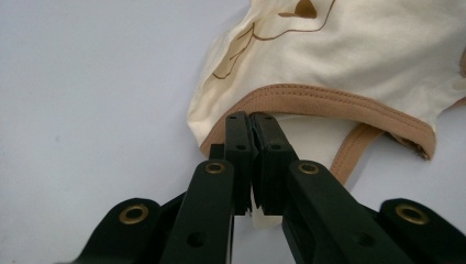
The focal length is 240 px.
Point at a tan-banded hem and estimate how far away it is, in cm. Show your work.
Position in the image: (363, 134)
Edges: (343, 142), (360, 156)
Size in pixels = √((360 - 343)² + (156 - 142)²) = 22 px
True size ≈ 1.2 cm
Distance = focal length · true size / size in pixels = 240 · 1.2 / 22 = 13.1 cm
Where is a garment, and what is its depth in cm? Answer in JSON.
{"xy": [348, 66], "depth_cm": 12.0}
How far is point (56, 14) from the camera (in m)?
0.223
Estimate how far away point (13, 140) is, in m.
0.155
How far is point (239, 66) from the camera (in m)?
0.149
